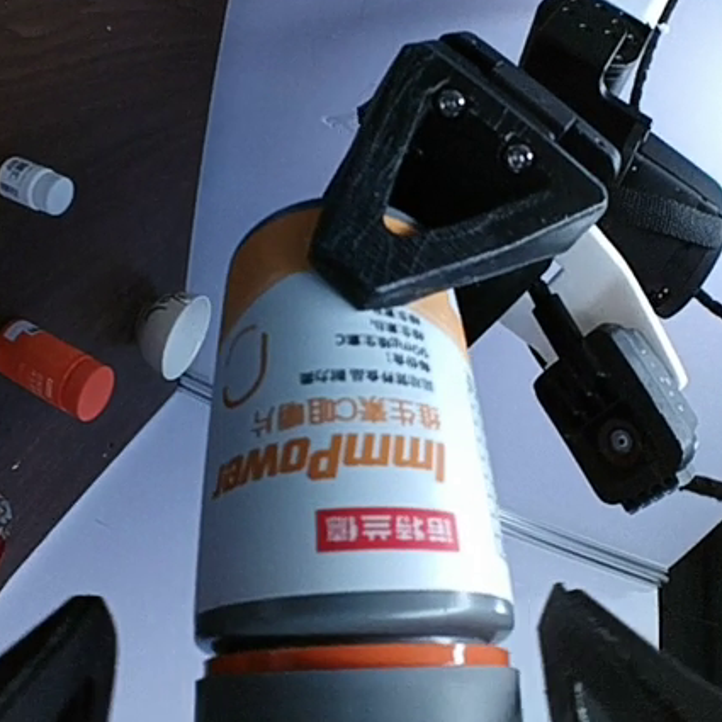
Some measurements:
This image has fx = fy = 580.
Which of the orange bottle at (53, 369) or the cap at (354, 710) could the wrist camera touch with a longer straight move?
Options: the cap | the orange bottle
the orange bottle
If the cap at (354, 710) drifted to the right in the image and the orange bottle at (53, 369) didn't move, would the two get closer horizontally?
Options: no | yes
no
Someone directly behind the camera, looking where it looks, wants to face the orange bottle at (53, 369). Should they turn left or right?
Options: left | right
left
A robot ignoring depth compares the image sizes of the cap at (354, 710) and the orange bottle at (53, 369). Would it underestimate or overestimate the true size of the cap at (354, 710) relative to the orange bottle at (53, 369)?
Options: overestimate | underestimate
overestimate
